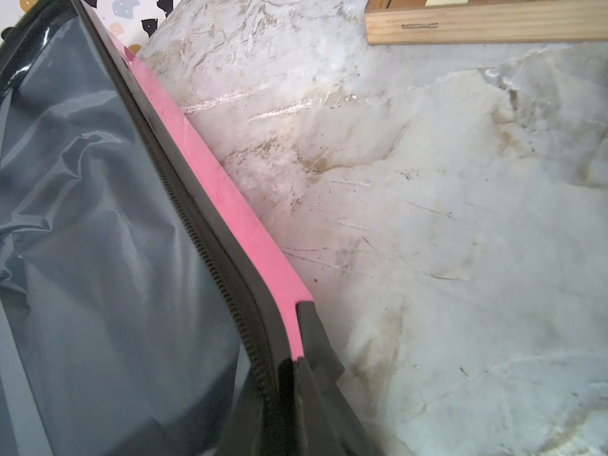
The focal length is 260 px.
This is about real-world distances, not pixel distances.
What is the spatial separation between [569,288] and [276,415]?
0.170 m

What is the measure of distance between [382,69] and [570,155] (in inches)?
5.37

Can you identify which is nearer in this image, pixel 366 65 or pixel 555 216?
pixel 555 216

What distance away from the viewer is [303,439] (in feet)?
0.203

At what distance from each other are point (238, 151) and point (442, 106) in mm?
178

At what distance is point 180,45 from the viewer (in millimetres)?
341

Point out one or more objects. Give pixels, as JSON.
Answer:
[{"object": "zippers", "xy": [197, 236]}]

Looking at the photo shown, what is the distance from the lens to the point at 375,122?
0.214 meters

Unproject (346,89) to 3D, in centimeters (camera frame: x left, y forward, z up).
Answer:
(-3.6, 23.1, 11.4)

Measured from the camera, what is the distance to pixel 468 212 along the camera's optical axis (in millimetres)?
177

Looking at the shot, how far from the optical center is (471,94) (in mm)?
195

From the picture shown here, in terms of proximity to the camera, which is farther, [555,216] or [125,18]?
[125,18]

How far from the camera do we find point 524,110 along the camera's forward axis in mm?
182

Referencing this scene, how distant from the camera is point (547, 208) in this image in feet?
0.540

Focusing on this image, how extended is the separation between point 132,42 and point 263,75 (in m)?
0.305

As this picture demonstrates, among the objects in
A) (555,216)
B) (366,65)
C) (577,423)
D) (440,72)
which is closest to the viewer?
(577,423)

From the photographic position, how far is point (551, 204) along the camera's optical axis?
16.4cm

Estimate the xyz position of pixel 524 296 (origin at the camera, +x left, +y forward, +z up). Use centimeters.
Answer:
(-12.3, 15.7, -3.6)
